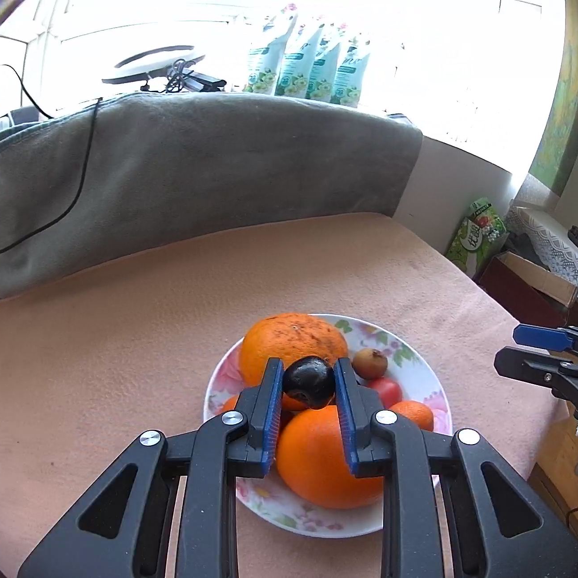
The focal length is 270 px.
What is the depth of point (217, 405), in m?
0.166
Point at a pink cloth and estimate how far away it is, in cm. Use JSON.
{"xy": [105, 354], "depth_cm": 19.4}
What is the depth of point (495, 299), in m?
0.700
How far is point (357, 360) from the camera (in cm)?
20.5
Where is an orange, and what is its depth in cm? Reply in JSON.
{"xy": [310, 460], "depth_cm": 12.1}
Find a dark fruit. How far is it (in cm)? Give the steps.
Pixel: (308, 380)
Edges: (299, 401), (322, 359)
Size in the image = √((322 − 299)² + (401 − 359)²) = 48 px
True size ≈ 2.0 cm
Distance = focal length × true size ÷ size in the image = 270 × 2.0 ÷ 48 = 11.2 cm
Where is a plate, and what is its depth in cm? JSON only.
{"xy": [268, 496], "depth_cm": 12.8}
